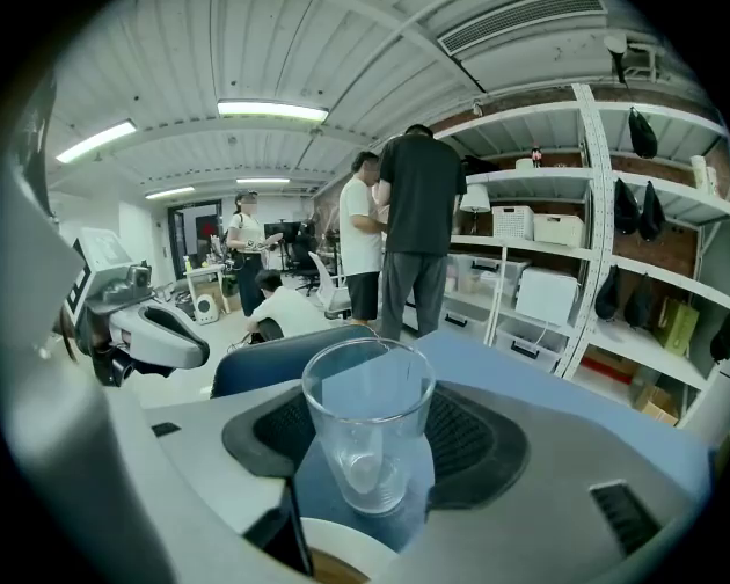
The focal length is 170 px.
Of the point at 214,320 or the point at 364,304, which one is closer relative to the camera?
the point at 364,304

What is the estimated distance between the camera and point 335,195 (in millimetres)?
4171

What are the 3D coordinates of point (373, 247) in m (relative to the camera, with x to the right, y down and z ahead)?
(0.058, -0.300, 1.155)

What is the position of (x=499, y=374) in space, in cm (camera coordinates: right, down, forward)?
(20.9, 12.9, 21.5)

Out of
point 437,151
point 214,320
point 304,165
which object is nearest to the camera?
point 437,151

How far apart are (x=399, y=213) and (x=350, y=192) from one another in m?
0.418

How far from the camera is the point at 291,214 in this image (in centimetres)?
513.1

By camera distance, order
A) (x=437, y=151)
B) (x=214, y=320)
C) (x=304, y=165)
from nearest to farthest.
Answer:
(x=437, y=151)
(x=214, y=320)
(x=304, y=165)

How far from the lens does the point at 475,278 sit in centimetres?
101.7

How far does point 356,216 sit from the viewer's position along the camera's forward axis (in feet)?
3.408

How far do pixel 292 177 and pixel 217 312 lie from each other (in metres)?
3.515

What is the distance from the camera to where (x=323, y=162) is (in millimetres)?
3521

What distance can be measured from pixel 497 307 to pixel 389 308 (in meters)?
0.601

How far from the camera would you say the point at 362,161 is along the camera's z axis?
1.088 m

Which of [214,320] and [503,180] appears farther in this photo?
[214,320]

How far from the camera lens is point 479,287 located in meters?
1.025

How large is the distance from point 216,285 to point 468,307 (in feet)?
11.208

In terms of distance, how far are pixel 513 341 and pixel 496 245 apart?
59.6cm

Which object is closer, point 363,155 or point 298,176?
point 363,155

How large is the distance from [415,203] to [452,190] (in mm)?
233

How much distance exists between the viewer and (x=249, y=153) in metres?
2.608

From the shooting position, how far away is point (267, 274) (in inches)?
45.79

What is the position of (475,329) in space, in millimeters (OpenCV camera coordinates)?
(773, 263, 1085)
